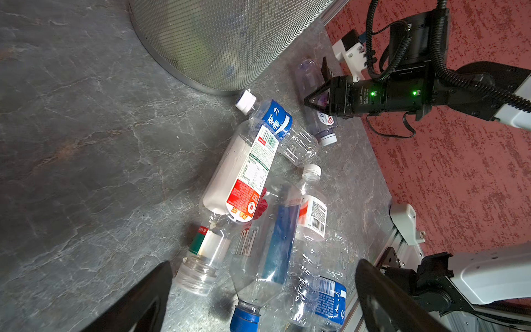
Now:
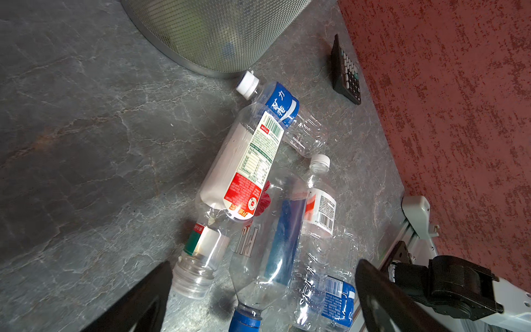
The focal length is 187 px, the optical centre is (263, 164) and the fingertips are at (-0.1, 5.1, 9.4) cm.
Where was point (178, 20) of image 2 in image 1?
[187, 47]
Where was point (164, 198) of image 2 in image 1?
[170, 203]
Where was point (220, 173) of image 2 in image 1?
[222, 180]
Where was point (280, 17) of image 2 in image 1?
[276, 43]
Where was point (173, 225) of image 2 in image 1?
[178, 228]
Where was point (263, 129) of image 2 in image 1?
[260, 140]
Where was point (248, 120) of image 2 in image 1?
[247, 133]
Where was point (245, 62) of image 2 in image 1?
[244, 81]
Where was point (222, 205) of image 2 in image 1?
[223, 210]
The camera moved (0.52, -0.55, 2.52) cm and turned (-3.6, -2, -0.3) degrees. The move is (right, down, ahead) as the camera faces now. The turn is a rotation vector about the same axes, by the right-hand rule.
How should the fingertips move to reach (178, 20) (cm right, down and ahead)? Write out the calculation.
In image 1: (187, 47)
Lens distortion: small
Without the rotation = (187, 47) rotated by (3.6, 2, 0.3) degrees = (192, 31)
Parallax in x = 192 - 178 = 14 px
Pixels from centre = 192 - 263 = -71 px
Depth = (focal length * move right - pixels from centre * move ahead) / parallax = (187 * 0.52 - (-71) * 2.52) / 14 = (97.24 - (-178.92)) / 14 = 276.16 / 14 = 19.7 cm
Right of the camera ~ -9.0 cm
Down from the camera ~ -14.3 cm
Offset = (right, down, depth) - fingertips = (-9.0, -14.3, 19.7) - (-0.1, 5.1, 9.4) = (-8.9, -19.4, 10.3) cm
Between the fingers? no
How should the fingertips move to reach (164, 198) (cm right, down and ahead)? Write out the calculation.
In image 1: (170, 203)
Lens distortion: small
Without the rotation = (170, 203) rotated by (3.6, 2, 0.3) degrees = (179, 190)
Parallax in x = 179 - 164 = 15 px
Pixels from centre = 179 - 263 = -84 px
Depth = (focal length * move right - pixels from centre * move ahead) / parallax = (187 * 0.52 - (-84) * 2.52) / 15 = (97.24 - (-211.68)) / 15 = 308.92 / 15 = 20.6 cm
Right of the camera ~ -10.9 cm
Down from the camera ~ 3.5 cm
Offset = (right, down, depth) - fingertips = (-10.9, 3.5, 20.6) - (-0.1, 5.1, 9.4) = (-10.8, -1.6, 11.2) cm
Between the fingers? no
